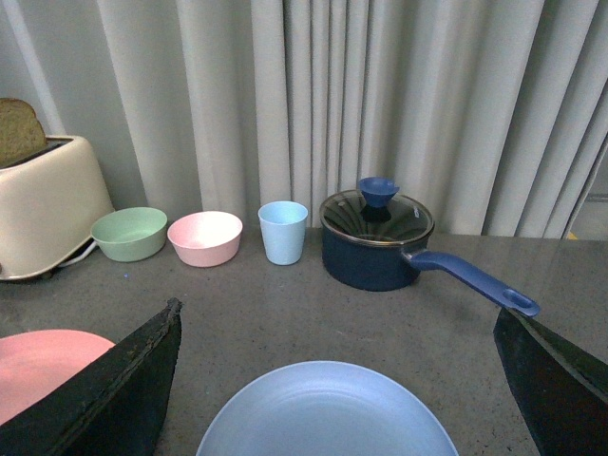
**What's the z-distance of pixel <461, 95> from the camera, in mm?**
599

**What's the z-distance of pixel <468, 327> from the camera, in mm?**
488

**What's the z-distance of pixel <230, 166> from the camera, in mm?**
657

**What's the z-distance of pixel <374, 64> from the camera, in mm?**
549

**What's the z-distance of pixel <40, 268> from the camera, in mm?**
545

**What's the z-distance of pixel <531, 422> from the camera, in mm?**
86

